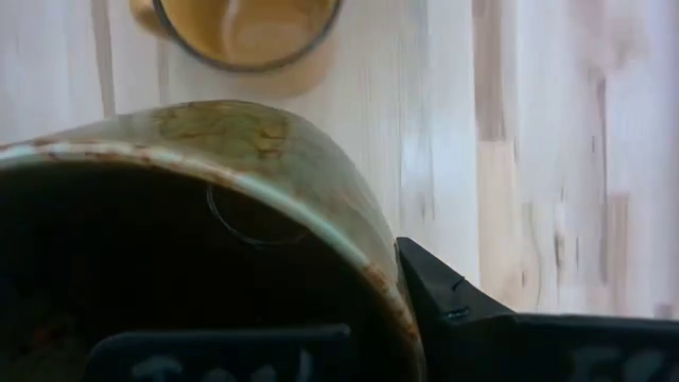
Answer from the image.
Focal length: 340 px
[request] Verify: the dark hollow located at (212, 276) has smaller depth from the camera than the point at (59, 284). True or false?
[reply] false
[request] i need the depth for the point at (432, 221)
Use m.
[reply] 0.344
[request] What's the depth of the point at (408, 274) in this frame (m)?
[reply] 0.082
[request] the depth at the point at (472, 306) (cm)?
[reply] 6.3
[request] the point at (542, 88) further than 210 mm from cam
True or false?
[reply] true
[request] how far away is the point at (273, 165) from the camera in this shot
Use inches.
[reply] 2.7
